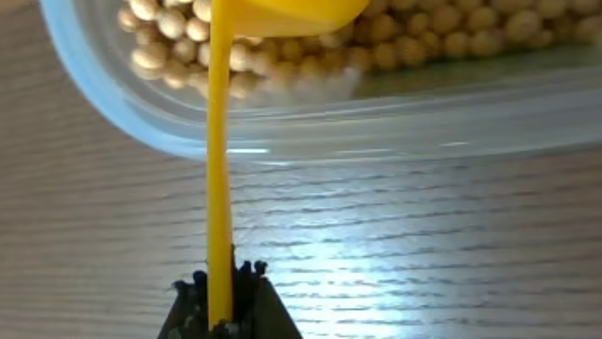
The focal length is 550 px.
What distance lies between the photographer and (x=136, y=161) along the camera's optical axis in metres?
0.203

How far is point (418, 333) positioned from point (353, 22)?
0.376 feet

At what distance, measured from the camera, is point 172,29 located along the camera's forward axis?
4.86 inches

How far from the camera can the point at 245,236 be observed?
0.203 metres

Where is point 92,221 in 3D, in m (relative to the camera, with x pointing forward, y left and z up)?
(0.215, 0.085, -0.021)

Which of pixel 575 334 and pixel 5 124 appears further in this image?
pixel 5 124

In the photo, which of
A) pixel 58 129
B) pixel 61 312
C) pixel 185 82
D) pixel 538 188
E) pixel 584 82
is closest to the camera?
pixel 584 82

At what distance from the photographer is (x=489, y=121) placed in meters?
0.105

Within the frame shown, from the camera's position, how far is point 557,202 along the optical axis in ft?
0.575

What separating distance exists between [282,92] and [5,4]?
0.138 metres

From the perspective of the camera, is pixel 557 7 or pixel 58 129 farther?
pixel 58 129

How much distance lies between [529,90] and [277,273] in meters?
0.123

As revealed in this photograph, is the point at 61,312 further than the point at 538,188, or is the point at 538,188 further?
the point at 61,312

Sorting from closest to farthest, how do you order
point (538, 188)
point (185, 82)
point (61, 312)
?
point (185, 82) < point (538, 188) < point (61, 312)

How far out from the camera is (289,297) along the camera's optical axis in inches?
8.10

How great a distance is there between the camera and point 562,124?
10.2 cm

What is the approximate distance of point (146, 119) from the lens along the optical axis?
0.379 ft

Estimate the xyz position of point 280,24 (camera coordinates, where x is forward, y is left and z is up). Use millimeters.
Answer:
(110, 4, 29)

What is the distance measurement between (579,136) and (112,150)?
0.156 m

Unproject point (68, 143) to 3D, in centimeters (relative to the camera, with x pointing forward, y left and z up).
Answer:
(20.7, 9.2, 1.0)

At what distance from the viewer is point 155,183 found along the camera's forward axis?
20.4 cm

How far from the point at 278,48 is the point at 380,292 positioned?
0.102m
